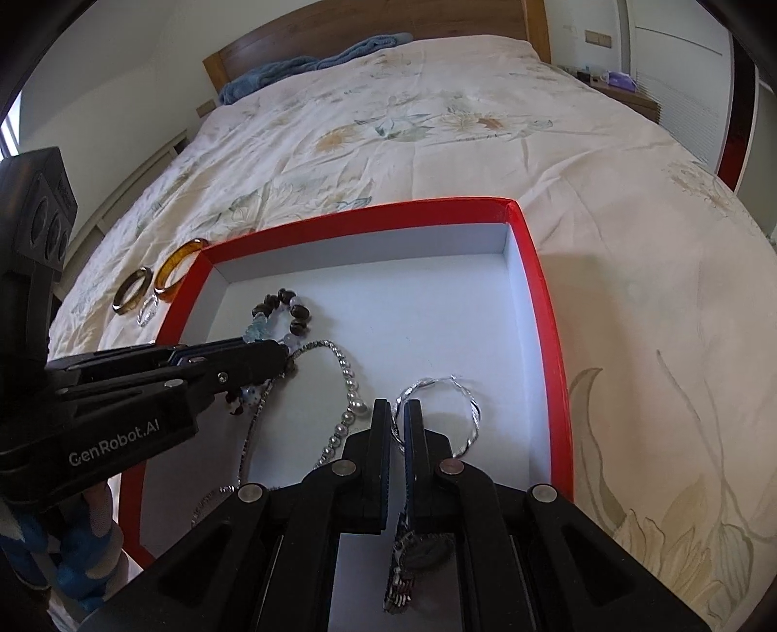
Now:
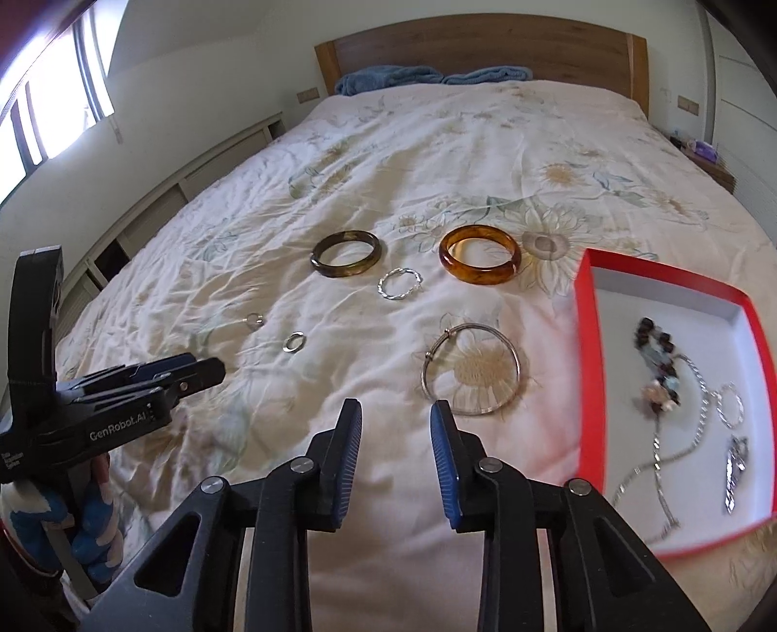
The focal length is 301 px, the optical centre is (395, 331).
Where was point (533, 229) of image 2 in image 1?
[246, 222]
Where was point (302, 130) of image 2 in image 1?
[189, 149]
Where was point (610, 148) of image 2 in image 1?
[448, 88]
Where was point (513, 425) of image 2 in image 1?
hidden
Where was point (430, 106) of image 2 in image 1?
[289, 98]
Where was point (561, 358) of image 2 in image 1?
hidden
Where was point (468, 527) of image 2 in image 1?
on the gripper
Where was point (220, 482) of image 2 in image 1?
on the gripper
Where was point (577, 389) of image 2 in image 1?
hidden
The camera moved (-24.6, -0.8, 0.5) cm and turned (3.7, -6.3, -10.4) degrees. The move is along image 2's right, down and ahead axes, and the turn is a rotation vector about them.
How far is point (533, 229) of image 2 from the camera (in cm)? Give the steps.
Same point in image 1: (246, 222)
Lens distortion: too large to triangulate
Estimated depth ~ 27.6 cm
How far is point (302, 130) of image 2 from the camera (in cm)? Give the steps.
Same point in image 1: (189, 149)
Lens distortion: too large to triangulate
Estimated depth ~ 102.1 cm
